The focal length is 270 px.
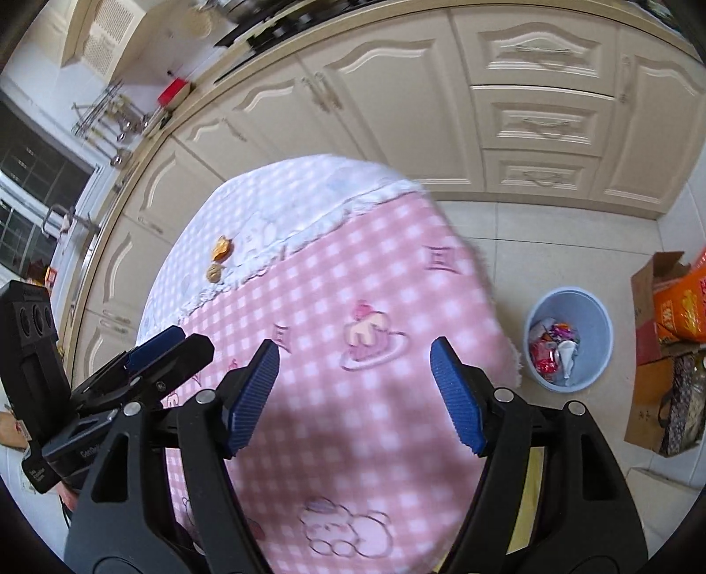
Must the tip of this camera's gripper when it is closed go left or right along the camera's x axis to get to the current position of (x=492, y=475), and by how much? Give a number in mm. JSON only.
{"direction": "right", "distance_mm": 30}

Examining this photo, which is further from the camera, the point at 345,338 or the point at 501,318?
the point at 501,318

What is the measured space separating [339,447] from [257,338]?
0.132m

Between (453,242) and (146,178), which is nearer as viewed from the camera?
(453,242)

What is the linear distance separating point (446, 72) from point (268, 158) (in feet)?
2.554

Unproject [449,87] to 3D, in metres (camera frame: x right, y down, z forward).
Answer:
(0.237, -0.463, 0.541)

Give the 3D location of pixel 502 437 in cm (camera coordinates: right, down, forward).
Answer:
(3.9, 4.4, 5.5)

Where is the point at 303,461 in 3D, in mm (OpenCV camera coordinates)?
(-42, 154, 181)

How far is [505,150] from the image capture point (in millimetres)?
667

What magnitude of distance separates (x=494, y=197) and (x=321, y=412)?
0.979 m

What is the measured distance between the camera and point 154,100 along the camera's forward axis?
115.8 centimetres

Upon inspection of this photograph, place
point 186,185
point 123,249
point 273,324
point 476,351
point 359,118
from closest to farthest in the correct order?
point 476,351
point 273,324
point 359,118
point 123,249
point 186,185

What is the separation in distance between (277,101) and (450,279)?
0.819m

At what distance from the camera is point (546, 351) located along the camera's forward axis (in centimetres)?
61.5

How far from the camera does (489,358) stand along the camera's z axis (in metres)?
0.159

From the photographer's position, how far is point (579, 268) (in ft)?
2.321

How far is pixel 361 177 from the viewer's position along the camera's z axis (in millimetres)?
270

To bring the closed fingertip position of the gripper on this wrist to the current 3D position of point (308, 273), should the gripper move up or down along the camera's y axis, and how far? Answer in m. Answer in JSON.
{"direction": "up", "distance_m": 0.035}

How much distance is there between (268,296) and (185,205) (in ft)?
3.721

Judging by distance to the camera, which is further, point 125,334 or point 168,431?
point 125,334

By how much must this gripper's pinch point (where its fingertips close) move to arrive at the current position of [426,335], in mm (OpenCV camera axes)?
(49, 8, 55)

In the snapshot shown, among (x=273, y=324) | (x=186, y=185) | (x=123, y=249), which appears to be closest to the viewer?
(x=273, y=324)

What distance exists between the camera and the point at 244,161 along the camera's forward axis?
1073 mm

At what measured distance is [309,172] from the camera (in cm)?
31.7

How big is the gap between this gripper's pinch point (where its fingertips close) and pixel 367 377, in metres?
0.074

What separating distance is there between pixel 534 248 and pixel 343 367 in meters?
0.898

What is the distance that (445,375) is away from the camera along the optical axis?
97 mm
